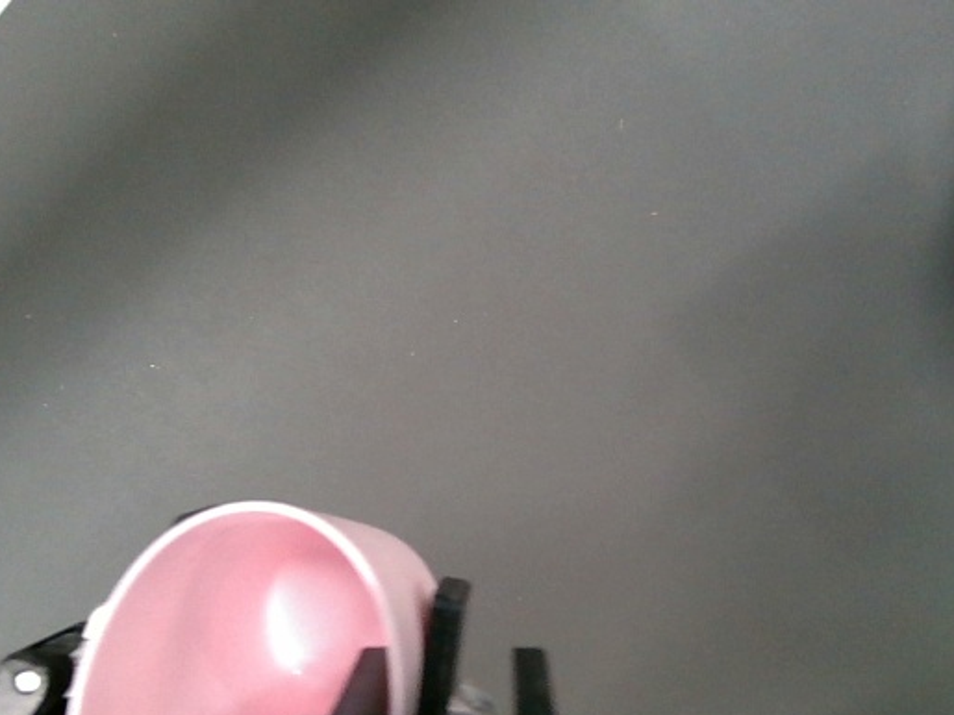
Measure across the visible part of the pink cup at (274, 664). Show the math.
Actual span ≈ 7.5 cm
Edge pixels: (85, 632), (418, 689)
Span in the image = √((418 − 85)² + (689 − 632)²) = 338 px
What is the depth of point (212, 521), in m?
0.166
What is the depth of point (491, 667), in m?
0.630
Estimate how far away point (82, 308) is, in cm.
56.2
